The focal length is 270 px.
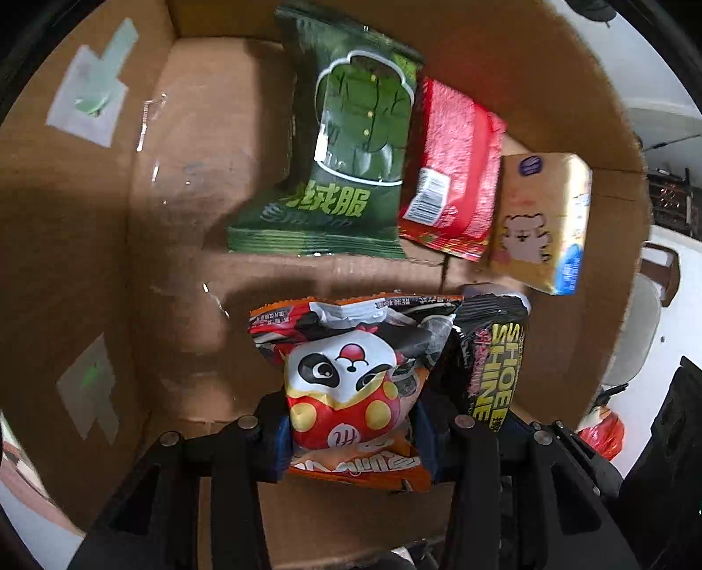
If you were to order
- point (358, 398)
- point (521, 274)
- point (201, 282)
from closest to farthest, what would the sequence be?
point (358, 398) < point (201, 282) < point (521, 274)

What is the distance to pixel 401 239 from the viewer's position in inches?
6.43

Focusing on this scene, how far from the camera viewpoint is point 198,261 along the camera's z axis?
123 mm

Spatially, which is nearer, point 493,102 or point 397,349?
point 397,349

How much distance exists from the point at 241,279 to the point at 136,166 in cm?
8.7

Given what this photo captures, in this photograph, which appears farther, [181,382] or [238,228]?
[181,382]

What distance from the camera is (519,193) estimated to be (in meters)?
0.15

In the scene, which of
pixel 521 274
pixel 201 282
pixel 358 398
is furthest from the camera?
pixel 521 274

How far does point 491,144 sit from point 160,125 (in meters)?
0.18

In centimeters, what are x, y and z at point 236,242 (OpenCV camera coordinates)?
(-4.2, -1.6, 9.4)

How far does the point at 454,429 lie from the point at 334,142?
0.10m

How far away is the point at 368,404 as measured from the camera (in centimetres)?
8.2

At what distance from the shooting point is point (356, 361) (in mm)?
85

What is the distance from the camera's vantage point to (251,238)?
0.10m

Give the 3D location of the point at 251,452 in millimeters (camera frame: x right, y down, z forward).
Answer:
(-29, 48, 64)

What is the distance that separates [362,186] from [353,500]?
0.15m

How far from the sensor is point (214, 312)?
0.13 m

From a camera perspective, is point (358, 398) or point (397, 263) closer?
point (358, 398)

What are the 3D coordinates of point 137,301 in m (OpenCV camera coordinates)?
(-0.115, 0.007, 0.114)

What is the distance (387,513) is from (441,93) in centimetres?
22.3

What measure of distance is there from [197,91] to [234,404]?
0.18 metres

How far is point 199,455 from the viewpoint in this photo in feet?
0.20

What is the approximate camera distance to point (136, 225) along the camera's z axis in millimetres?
105
